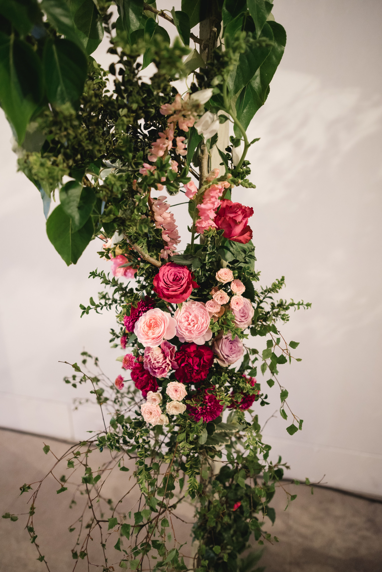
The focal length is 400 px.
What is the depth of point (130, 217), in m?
0.55
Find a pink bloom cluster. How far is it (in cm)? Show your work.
Position in the image: (166, 226)
Endpoints: (159, 197), (171, 255)
Size in pixels = √((171 − 159)² + (255 − 197)²) = 59 px
Physical size ≈ 10.2 cm
Distance = focal length × physical size ÷ size in pixels = 400 × 10.2 ÷ 59 = 69.2 cm
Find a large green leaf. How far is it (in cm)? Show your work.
Position in the image: (260, 80)
Endpoints: (236, 136), (283, 28)
Size in pixels = √((283 − 236)² + (136 − 28)²) = 118 px
Physical size ≈ 17.6 cm
Distance = focal length × physical size ÷ size in pixels = 400 × 17.6 ÷ 118 = 59.7 cm
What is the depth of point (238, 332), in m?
0.70
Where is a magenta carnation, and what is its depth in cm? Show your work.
Position in the image: (193, 362)
Endpoints: (180, 381), (205, 345)
Size in pixels = √((205 − 180)² + (381 − 345)²) = 44 px
Physical size ≈ 7.7 cm
Distance = focal length × physical size ÷ size in pixels = 400 × 7.7 ÷ 44 = 70.0 cm
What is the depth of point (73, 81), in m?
0.44
